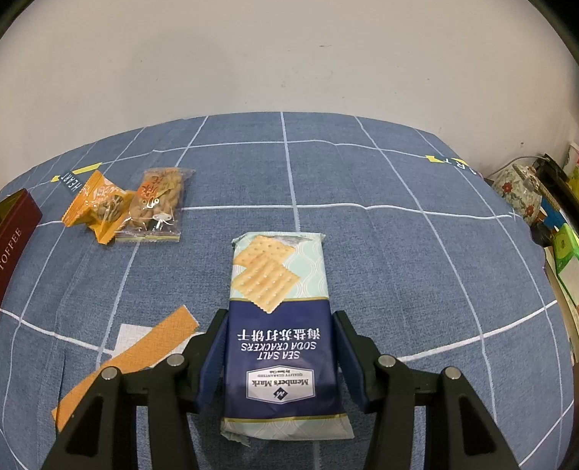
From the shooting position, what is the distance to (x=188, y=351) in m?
0.075

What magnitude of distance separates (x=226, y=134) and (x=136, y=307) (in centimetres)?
25.0

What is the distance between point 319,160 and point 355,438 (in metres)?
0.243

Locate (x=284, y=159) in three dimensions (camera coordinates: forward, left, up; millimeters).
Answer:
(242, 5, 80)

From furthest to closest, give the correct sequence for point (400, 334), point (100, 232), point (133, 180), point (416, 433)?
point (133, 180) → point (100, 232) → point (400, 334) → point (416, 433)

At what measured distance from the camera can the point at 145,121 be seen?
334 millimetres

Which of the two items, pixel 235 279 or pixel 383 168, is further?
pixel 383 168

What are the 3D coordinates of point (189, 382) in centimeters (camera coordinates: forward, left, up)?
(6.2, 3.3, -4.9)

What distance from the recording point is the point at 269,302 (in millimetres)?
111

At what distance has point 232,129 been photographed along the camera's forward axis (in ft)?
0.991

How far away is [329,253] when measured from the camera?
15.6 centimetres

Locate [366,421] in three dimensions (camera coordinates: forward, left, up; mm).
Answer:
(84, -40, -91)

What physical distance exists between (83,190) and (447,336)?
12.67 inches

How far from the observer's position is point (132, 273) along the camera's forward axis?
0.448 feet

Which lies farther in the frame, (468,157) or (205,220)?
(468,157)

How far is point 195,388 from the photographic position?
0.195 feet

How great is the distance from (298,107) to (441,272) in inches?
13.05

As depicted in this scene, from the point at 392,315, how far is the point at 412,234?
0.079 meters

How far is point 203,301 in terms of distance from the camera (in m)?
0.128

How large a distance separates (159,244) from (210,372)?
117 millimetres

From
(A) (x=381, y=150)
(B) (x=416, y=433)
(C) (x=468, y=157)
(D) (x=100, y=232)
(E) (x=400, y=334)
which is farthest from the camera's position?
(C) (x=468, y=157)

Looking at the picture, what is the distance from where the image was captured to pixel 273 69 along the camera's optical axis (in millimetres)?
305

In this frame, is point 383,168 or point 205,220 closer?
point 205,220
